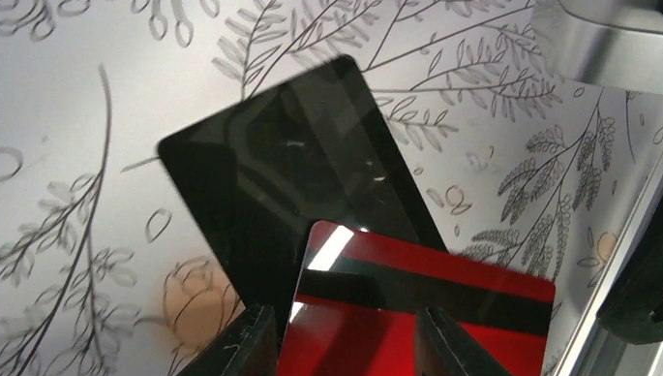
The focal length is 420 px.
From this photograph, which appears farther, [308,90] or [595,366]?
[595,366]

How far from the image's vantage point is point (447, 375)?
0.220 ft

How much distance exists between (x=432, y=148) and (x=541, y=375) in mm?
81

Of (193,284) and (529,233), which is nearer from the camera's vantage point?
(193,284)

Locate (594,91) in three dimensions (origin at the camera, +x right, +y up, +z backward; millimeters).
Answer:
(92, 33, -142)

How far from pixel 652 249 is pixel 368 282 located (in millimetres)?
81

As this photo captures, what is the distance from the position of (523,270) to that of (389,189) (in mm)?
54

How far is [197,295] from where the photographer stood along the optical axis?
94 mm

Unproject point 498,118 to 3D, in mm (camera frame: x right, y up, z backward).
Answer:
(51, 21, -126)

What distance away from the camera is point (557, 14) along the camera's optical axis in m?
0.068

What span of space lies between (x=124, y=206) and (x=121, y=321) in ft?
0.078

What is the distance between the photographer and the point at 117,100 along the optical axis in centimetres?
8.9

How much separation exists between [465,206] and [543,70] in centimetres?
5.4

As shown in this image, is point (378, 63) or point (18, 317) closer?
point (18, 317)

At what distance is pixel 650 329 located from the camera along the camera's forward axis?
12.9 cm

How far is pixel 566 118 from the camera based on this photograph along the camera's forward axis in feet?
0.449

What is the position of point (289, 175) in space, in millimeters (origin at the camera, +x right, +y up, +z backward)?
(-10, 3, -102)

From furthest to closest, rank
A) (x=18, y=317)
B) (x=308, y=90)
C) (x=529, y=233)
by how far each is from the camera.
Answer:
(x=529, y=233) → (x=308, y=90) → (x=18, y=317)

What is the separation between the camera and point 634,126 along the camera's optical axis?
15.0 centimetres

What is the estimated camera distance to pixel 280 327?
0.100 m

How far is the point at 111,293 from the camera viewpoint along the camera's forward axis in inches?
3.47

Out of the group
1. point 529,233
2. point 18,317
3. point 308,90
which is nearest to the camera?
point 18,317

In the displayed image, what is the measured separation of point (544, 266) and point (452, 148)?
0.166 feet
